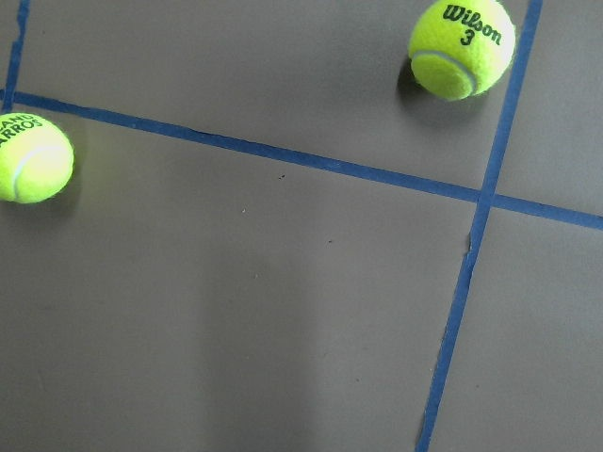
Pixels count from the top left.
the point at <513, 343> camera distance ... 34.1 cm
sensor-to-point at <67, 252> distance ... 36.9 cm
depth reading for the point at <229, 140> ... 35.1 cm
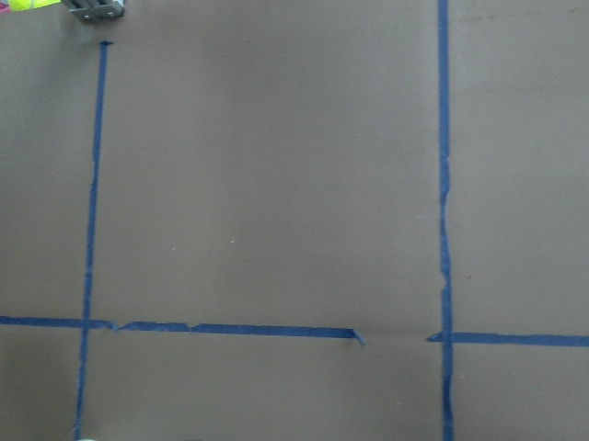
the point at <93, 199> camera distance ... 50.5 cm
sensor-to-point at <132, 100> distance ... 51.0 cm
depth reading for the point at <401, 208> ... 43.3 cm
